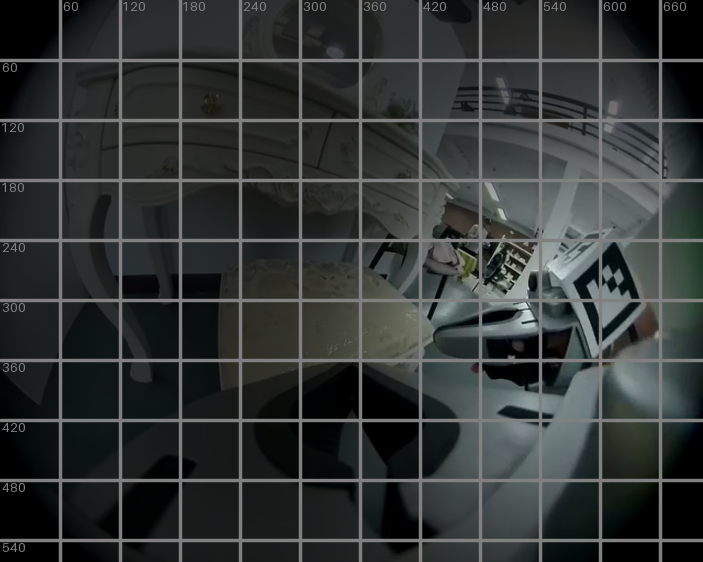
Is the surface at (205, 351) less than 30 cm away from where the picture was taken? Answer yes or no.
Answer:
No
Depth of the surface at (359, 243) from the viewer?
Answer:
Around 89.5 cm
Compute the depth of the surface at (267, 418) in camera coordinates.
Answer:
Around 4.5 cm
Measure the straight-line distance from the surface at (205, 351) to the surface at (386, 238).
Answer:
Around 95.5 cm
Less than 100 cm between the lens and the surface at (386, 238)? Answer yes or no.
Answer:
Yes
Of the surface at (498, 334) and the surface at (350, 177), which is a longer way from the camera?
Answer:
The surface at (350, 177)
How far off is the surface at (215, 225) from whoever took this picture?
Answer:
Around 55.1 cm
